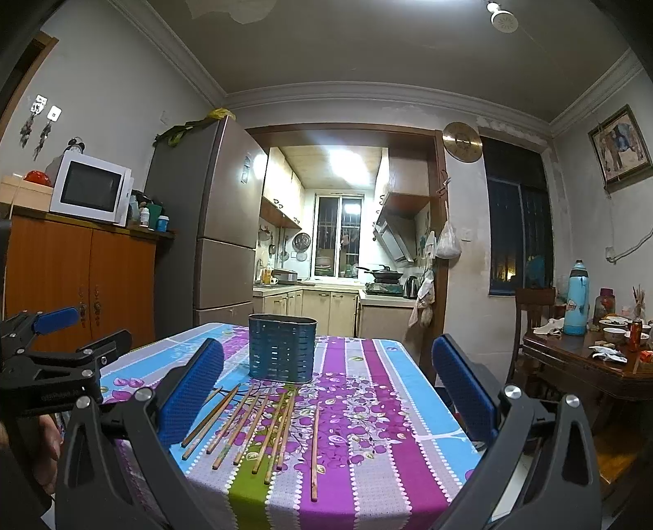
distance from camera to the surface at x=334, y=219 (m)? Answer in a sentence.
The surface at x=334, y=219 has a depth from the camera of 4.00m.
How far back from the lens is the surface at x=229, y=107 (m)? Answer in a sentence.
From the viewpoint of this photo, the surface at x=229, y=107 is 1.81m away.
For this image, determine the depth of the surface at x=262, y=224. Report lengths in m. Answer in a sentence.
The camera is separated from the surface at x=262, y=224 by 3.20m.
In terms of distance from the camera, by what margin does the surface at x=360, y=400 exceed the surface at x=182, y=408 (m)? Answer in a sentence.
Seen from the camera, the surface at x=360, y=400 lies further off than the surface at x=182, y=408 by about 0.36m.
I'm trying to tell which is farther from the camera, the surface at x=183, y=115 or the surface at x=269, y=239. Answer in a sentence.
Of the surface at x=183, y=115 and the surface at x=269, y=239, the one sitting further away is the surface at x=269, y=239.
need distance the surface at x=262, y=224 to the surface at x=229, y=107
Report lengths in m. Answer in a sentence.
The distance separating the surface at x=262, y=224 and the surface at x=229, y=107 is roughly 1.64m.
